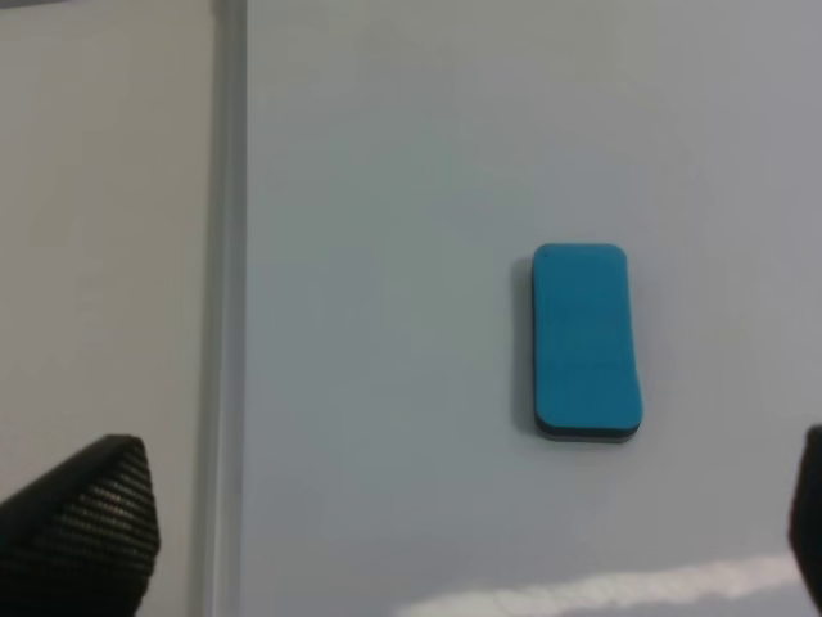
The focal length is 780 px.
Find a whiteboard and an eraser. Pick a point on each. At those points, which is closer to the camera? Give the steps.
Whiteboard: at (432, 140), depth ≈ 48.2 cm
Eraser: at (586, 379), depth ≈ 38.4 cm
Comparison: 38.4 < 48.2
Closer: eraser
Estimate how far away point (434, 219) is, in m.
0.462
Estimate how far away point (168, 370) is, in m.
0.439
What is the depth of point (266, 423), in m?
0.425
